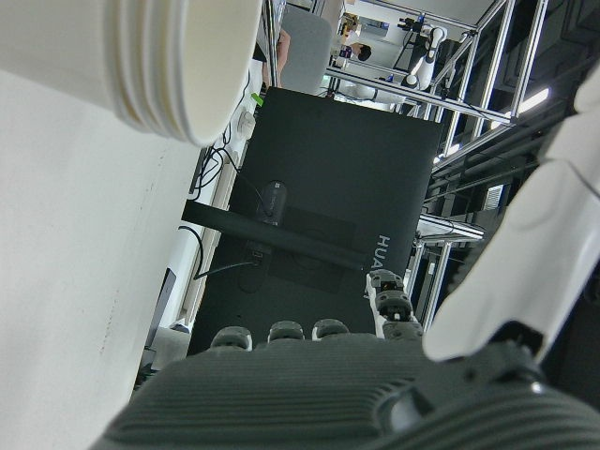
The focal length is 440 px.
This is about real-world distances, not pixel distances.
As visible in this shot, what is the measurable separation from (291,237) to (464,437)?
58.0 cm

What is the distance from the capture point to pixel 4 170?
0.759ft

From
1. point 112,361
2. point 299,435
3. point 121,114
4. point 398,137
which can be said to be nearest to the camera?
point 299,435

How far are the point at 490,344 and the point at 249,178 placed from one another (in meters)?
0.69

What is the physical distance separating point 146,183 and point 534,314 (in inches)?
15.63

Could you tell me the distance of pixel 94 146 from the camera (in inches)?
12.28

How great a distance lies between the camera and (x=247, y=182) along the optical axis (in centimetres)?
74.4

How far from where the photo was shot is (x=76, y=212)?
312mm

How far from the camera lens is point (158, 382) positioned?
8.5 centimetres

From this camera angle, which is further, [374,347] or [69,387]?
[69,387]

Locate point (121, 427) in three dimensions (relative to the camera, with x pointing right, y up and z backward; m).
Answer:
(-0.032, -0.035, -0.076)

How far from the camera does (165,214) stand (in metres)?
0.50

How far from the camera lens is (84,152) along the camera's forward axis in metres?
0.30

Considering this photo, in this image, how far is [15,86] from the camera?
8.74 inches

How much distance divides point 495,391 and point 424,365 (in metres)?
0.02

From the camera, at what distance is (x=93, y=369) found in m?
0.41

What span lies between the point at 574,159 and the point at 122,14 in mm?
104

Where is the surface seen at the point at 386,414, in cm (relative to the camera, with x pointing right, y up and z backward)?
(1.5, -3.2, -7.5)

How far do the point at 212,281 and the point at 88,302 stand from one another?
1.217ft

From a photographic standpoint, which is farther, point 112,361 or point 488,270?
point 112,361

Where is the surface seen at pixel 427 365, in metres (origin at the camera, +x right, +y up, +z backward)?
(0.024, -0.026, -0.082)

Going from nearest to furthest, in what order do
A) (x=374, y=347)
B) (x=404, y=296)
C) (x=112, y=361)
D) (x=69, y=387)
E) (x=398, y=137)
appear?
1. (x=374, y=347)
2. (x=404, y=296)
3. (x=69, y=387)
4. (x=112, y=361)
5. (x=398, y=137)

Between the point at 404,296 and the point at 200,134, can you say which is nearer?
the point at 200,134
